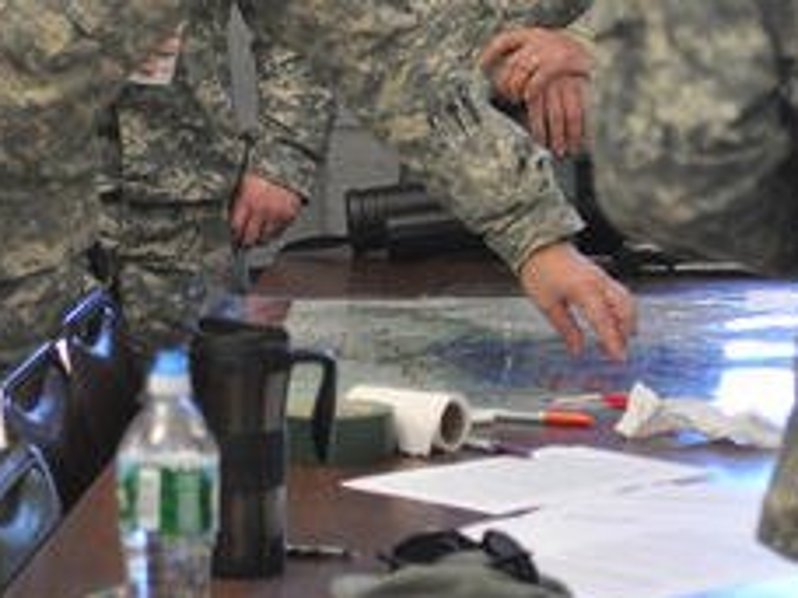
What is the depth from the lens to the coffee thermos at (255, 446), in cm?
227.5
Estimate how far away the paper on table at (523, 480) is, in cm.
259.4
